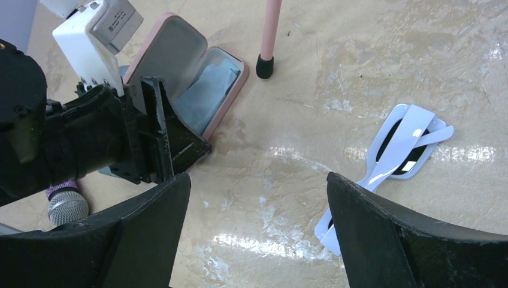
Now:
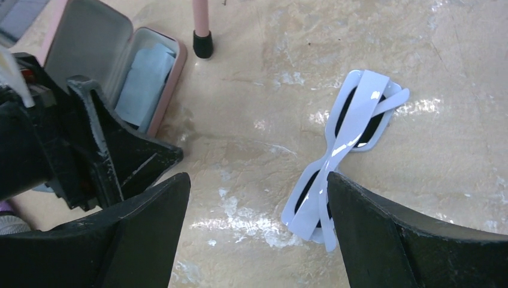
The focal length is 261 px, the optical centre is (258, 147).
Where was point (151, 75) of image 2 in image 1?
[215, 88]
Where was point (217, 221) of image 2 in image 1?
[253, 226]
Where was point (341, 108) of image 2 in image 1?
[384, 136]
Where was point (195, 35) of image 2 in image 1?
[260, 58]
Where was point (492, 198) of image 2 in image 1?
out of view
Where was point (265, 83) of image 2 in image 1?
[315, 106]
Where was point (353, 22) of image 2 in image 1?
[405, 61]
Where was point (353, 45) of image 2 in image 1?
[403, 82]
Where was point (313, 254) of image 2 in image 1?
[340, 271]
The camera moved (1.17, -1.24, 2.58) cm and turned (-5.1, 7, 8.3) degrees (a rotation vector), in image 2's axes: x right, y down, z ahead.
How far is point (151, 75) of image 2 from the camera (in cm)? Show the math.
In image 1: (215, 88)
Lens distortion: small
Without the rotation = (215, 88) rotated by (5.1, -7, -8.3) degrees = (170, 71)
Parallax in x = 170 − 151 = 19 px
Pixels from centre = 170 − 258 = -88 px
Depth = (focal length × move right − pixels from centre × move ahead) ÷ parallax = (261 × 1.17 − (-88) × 2.58) ÷ 19 = (305.37 − (-227.04)) ÷ 19 = 532.41 ÷ 19 = 28.0 cm
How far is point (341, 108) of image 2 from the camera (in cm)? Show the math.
In image 1: (384, 136)
Lens distortion: small
Without the rotation = (384, 136) rotated by (5.1, -7, -8.3) degrees = (343, 99)
Parallax in y = 99 − 108 = -9 px, too small to triangulate
Estimated depth ≈ 21.7 cm
